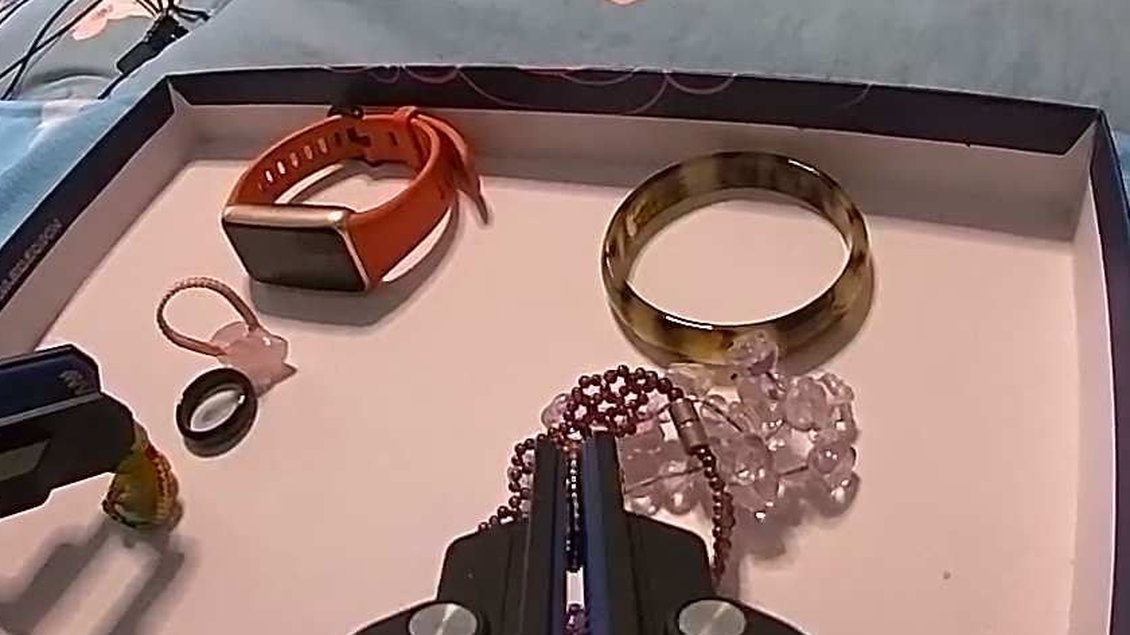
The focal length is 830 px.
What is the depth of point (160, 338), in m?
0.219
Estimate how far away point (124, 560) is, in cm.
16.8
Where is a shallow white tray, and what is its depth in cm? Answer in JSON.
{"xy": [998, 536], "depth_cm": 13.2}
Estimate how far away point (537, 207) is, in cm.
22.1
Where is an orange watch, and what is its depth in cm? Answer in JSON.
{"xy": [288, 244], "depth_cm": 20.5}
